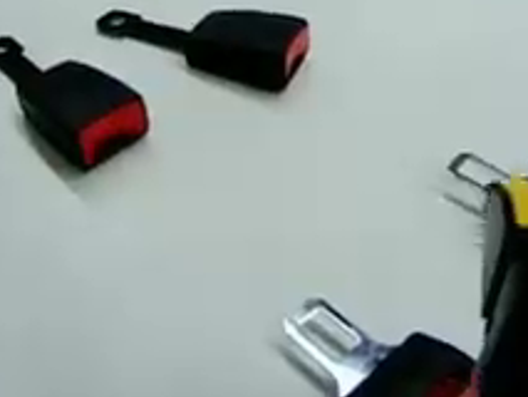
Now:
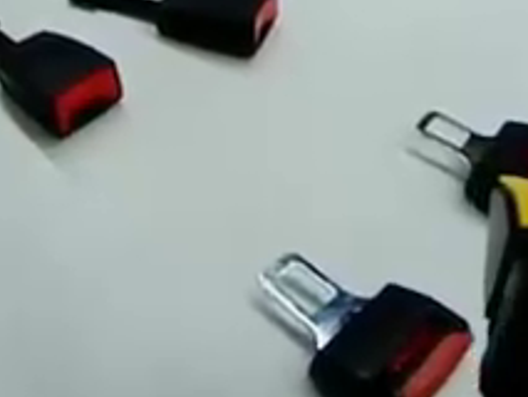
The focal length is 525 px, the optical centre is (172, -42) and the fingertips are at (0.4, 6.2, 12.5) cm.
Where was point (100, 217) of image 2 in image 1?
[122, 252]
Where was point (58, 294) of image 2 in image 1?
[76, 328]
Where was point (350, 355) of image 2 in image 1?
out of view
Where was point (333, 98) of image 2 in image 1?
[363, 134]
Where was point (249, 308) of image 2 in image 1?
[271, 352]
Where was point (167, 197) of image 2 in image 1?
[191, 235]
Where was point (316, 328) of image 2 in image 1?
[338, 376]
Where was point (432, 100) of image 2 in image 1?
[464, 142]
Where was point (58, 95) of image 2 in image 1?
[82, 128]
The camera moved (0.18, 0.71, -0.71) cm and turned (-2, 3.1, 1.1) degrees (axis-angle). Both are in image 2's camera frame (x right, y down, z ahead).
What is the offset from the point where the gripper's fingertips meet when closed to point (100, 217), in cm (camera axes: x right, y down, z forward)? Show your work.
In image 1: (122, 252)
Lens distortion: too large to triangulate
Estimated depth ≈ 22.1 cm
Right of the camera ≈ -3.3 cm
Down from the camera ≈ 12.0 cm
Offset = (right, down, depth) - fingertips = (-3.3, 12.0, 22.1) - (0.4, 6.2, 12.5) = (-3.7, 5.8, 9.6) cm
Between the fingers? no
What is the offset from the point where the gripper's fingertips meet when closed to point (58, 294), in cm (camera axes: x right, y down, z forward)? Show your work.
In image 1: (76, 328)
Lens distortion: too large to triangulate
Estimated depth ≈ 18.3 cm
Right of the camera ≈ -4.8 cm
Down from the camera ≈ 14.0 cm
Offset = (right, down, depth) - fingertips = (-4.8, 14.0, 18.3) - (0.4, 6.2, 12.5) = (-5.2, 7.8, 5.8) cm
Between the fingers? no
